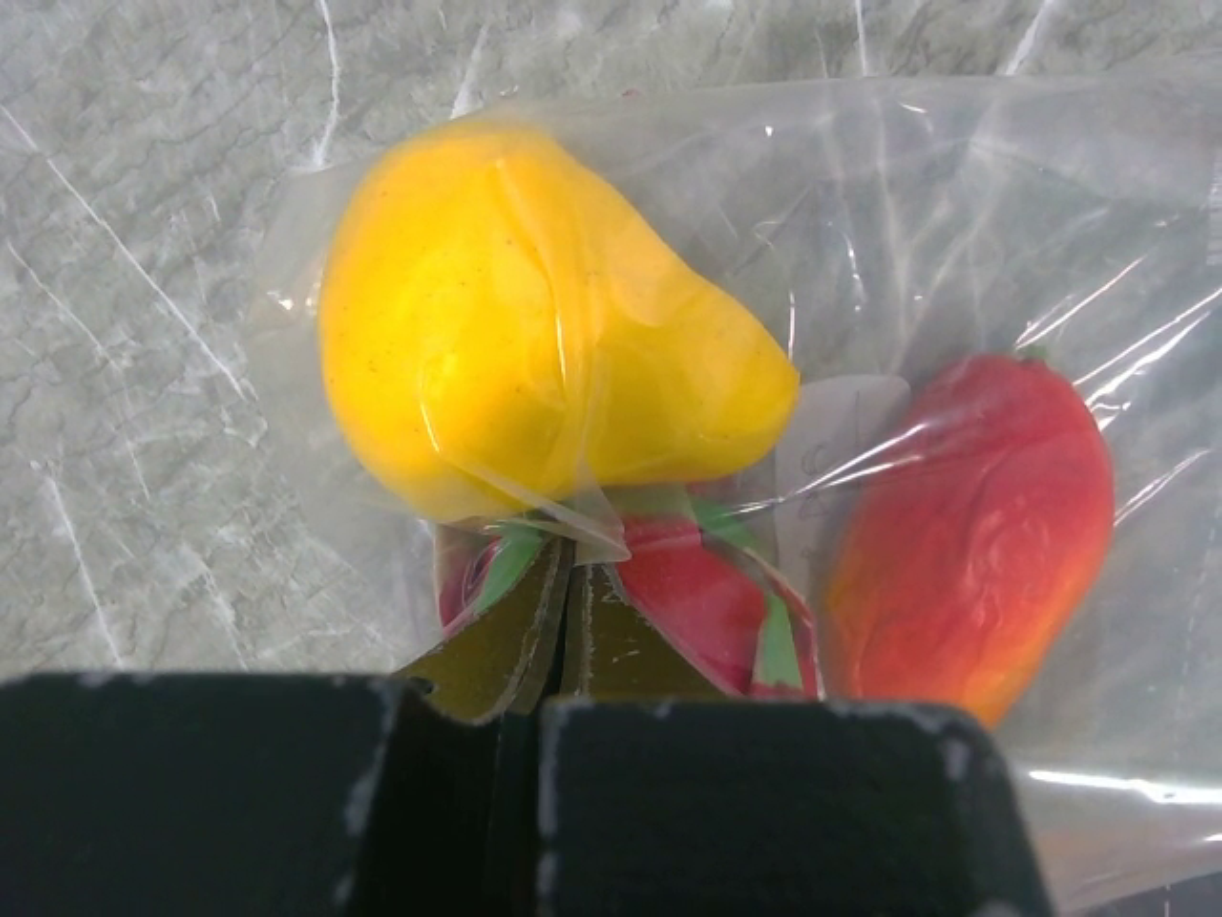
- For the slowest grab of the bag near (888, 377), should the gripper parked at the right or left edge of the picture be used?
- left
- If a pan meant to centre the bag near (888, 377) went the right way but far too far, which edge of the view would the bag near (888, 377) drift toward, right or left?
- left
